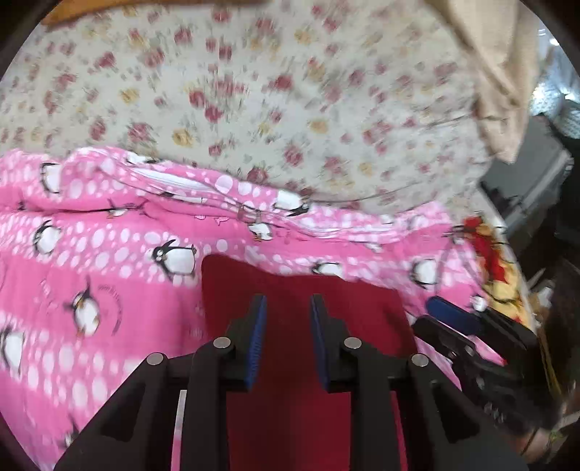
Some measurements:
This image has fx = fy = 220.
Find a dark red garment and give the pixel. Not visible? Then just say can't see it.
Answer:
(297, 312)
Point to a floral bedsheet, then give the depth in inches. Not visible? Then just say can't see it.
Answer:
(254, 91), 9.2 inches
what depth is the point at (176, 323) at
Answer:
Approx. 6.7 inches.
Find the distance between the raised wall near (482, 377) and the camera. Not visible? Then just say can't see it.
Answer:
can't see it
